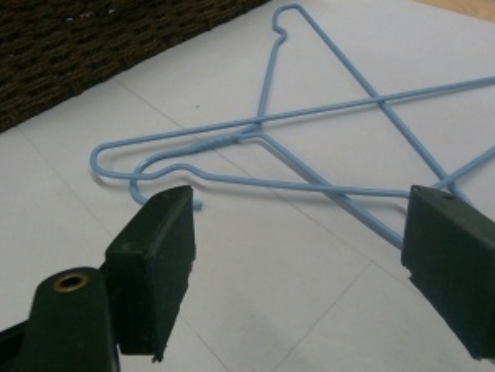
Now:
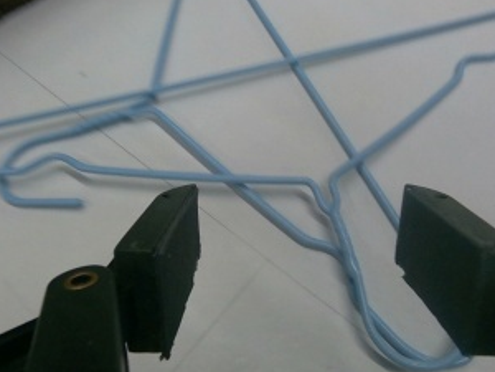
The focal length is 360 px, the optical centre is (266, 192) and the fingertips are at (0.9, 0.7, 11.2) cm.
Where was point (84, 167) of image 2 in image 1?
[205, 175]
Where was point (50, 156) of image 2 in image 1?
[177, 165]
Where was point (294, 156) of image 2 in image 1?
[388, 175]
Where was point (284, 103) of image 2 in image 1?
[375, 133]
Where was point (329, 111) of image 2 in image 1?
[418, 140]
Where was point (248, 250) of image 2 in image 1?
[352, 252]
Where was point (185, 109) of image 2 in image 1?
[287, 135]
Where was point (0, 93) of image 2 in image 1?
[132, 119]
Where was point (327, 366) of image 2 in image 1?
[439, 360]
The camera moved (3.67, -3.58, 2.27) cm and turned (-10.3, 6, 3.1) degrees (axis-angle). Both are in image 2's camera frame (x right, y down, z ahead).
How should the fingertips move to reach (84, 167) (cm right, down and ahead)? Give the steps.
In image 1: (205, 175)
Lens distortion: small
Without the rotation = (205, 175) rotated by (10.3, -6, -3.1) degrees = (161, 112)
Parallax in x = 161 - 84 = 77 px
Pixels from centre = 161 - 266 = -105 px
Depth = (focal length · move right - pixels from centre · move ahead) / parallax = (360 · 3.67 - (-105) · 2.27) / 77 = (1321.2 - (-238.35)) / 77 = 1559.55 / 77 = 20.3 cm
Right of the camera = (x - centre x) · depth / focal length = (84 - 266) · 20.3 / 360 = -10.3 cm
Down from the camera = (y - centre y) · depth / focal length = (167 - 192) · 20.3 / 360 = -1.4 cm
Offset = (right, down, depth) - fingertips = (-10.3, -1.4, 20.3) - (0.9, 0.7, 11.2) = (-11.2, -2.1, 9.1) cm
If I closed now, would that point be between the fingertips? no
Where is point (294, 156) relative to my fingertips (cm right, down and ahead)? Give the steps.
In image 1: (388, 175)
Lens distortion: small
Without the rotation = (388, 175) rotated by (10.3, -6, -3.1) degrees = (347, 105)
Parallax in x = 347 - 294 = 53 px
Pixels from centre = 347 - 266 = 81 px
Depth = (focal length · move right - pixels from centre · move ahead) / parallax = (360 · 3.67 - 81 · 2.27) / 53 = (1321.2 - 183.87) / 53 = 1137.33 / 53 = 21.5 cm
Right of the camera = (x - centre x) · depth / focal length = (294 - 266) · 21.5 / 360 = 1.7 cm
Down from the camera = (y - centre y) · depth / focal length = (156 - 192) · 21.5 / 360 = -2.1 cm
Offset = (right, down, depth) - fingertips = (1.7, -2.1, 21.5) - (0.9, 0.7, 11.2) = (0.8, -2.8, 10.3) cm
If I closed now, would that point be between the fingertips? no
